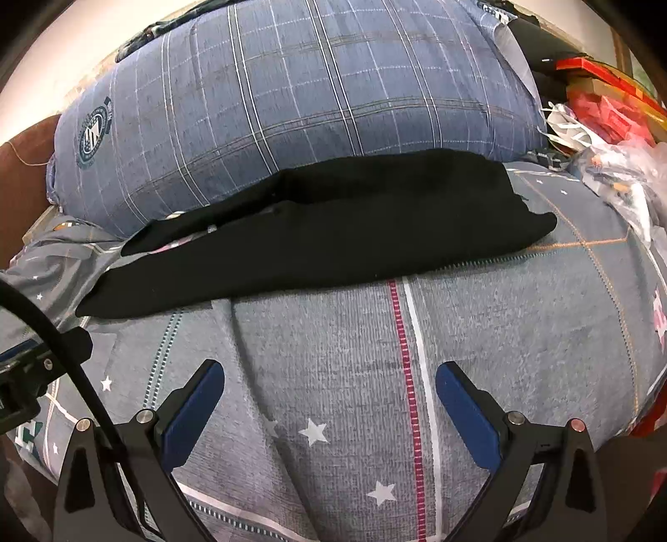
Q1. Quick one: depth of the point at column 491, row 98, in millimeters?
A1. 337

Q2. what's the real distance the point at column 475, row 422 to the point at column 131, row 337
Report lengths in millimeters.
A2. 286

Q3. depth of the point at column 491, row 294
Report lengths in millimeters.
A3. 171

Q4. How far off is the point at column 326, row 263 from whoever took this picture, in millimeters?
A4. 210

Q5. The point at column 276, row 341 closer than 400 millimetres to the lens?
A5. Yes

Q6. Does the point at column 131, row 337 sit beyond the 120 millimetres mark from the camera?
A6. Yes

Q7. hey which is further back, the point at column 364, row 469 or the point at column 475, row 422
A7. point at column 364, row 469

